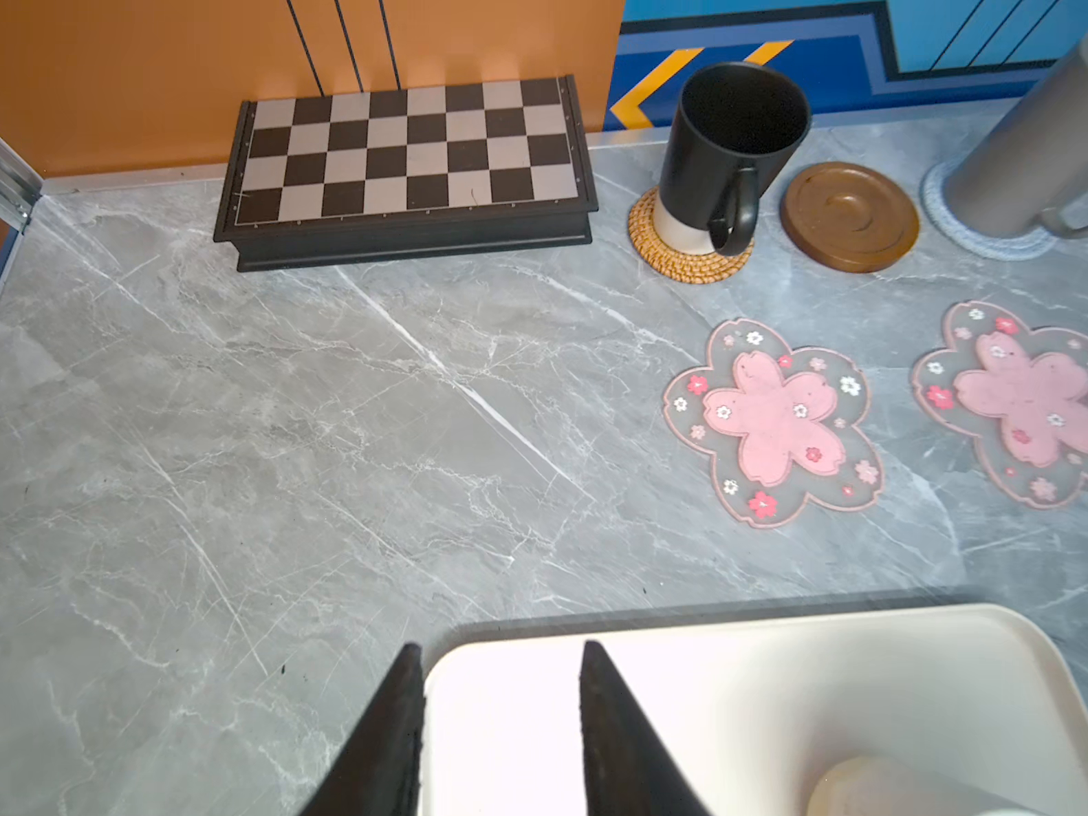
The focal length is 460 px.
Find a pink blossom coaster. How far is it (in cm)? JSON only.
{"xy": [771, 408], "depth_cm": 34.7}
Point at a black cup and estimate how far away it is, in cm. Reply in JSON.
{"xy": [744, 110], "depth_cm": 35.0}
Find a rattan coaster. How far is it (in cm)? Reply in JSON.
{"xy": [698, 265], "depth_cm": 39.4}
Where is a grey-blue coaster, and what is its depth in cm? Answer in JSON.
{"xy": [1023, 248], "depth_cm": 38.9}
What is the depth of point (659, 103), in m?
0.47
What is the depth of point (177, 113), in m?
0.44
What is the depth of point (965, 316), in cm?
37.0
